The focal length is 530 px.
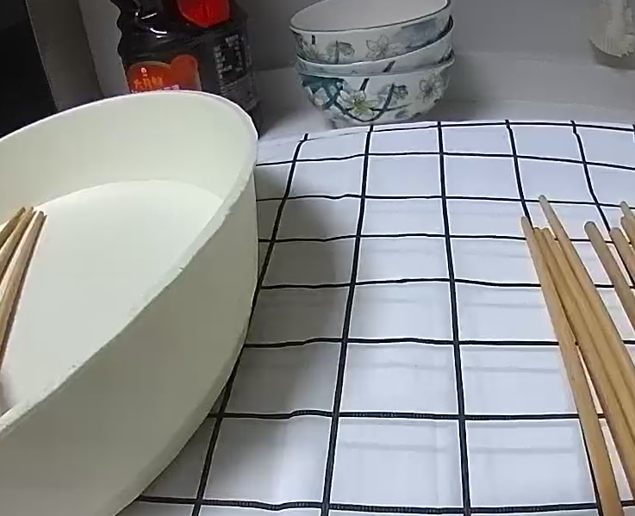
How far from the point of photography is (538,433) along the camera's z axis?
0.172 metres

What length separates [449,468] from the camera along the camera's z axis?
0.547 ft

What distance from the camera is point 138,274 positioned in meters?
0.256

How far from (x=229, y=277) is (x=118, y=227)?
148mm

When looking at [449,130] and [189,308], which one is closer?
[189,308]

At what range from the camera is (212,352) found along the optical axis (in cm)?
17.7

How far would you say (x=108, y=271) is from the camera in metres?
0.262

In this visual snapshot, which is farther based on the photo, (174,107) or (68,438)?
(174,107)

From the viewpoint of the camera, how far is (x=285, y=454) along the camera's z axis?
0.180 meters

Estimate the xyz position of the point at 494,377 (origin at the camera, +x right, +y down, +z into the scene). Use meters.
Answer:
(0.070, 0.046, 0.197)

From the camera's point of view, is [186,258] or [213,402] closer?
[186,258]

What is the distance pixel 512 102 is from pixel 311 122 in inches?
7.02

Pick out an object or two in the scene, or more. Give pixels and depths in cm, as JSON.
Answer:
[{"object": "cream oval tub", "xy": [187, 355], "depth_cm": 16.0}]

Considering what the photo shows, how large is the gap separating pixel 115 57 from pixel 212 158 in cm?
27.5

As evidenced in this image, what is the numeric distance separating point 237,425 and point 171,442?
0.034m

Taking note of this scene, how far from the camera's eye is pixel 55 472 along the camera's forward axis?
0.408 feet

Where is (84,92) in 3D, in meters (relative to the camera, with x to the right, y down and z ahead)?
(-0.222, -0.167, 0.456)

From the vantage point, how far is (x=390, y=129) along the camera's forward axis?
35.6 cm
